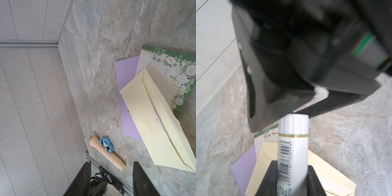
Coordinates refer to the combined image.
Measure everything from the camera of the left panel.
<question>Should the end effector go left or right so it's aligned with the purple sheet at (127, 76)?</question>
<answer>right</answer>
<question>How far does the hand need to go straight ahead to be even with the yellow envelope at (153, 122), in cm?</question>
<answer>15.3 centimeters</answer>
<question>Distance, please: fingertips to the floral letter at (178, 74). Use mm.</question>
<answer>188 millimeters</answer>
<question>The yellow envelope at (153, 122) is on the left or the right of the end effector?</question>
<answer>right</answer>
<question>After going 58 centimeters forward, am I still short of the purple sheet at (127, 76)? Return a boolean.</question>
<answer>false</answer>
